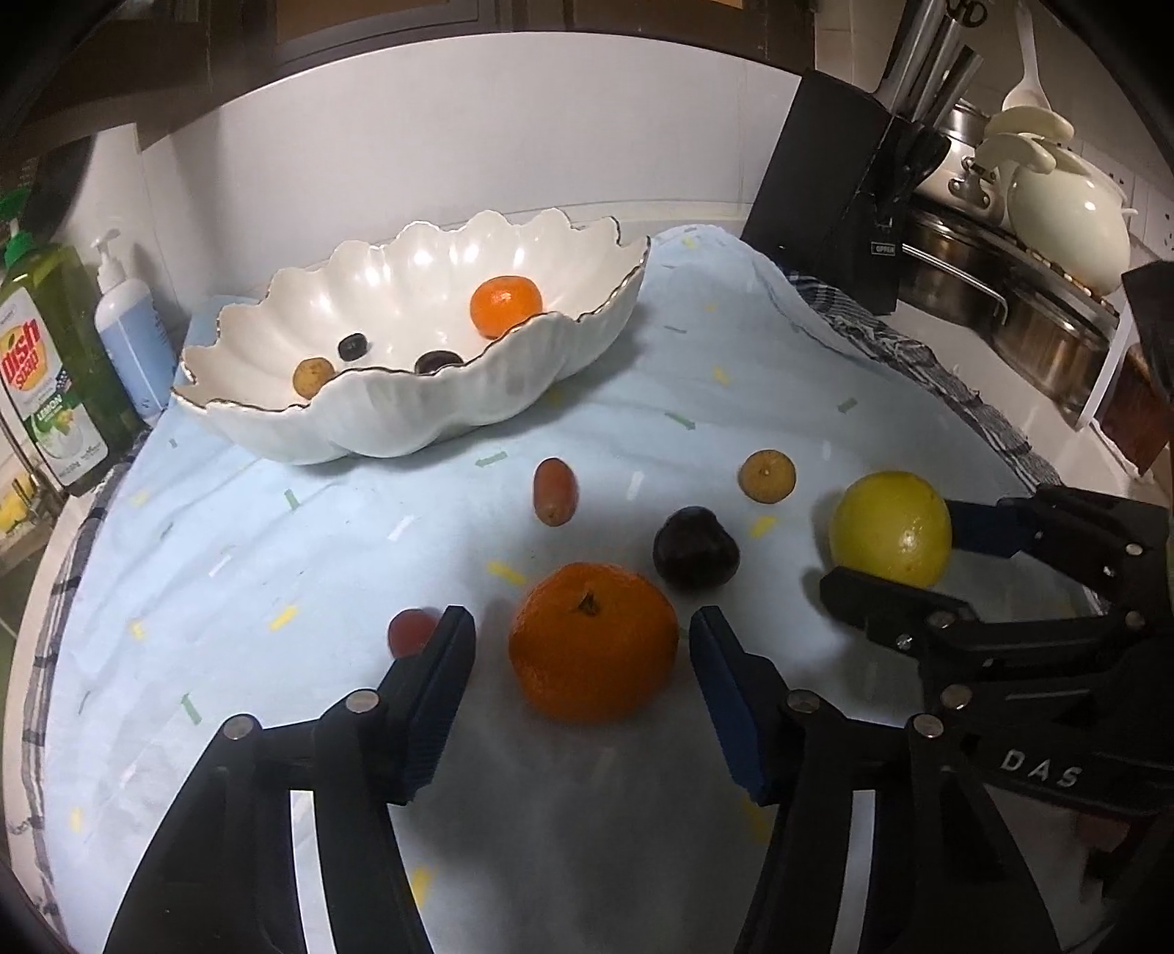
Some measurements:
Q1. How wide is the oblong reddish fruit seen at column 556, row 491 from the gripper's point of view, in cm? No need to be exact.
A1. 2 cm

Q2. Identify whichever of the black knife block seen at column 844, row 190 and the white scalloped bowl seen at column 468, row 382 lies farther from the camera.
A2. the black knife block

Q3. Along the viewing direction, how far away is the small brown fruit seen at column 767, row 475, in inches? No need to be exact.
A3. 7 in

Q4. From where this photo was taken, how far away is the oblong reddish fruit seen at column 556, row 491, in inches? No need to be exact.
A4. 7 in

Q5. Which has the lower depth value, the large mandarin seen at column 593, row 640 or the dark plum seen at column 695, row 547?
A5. the large mandarin

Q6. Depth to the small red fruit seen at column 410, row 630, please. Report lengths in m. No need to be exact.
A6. 0.13 m

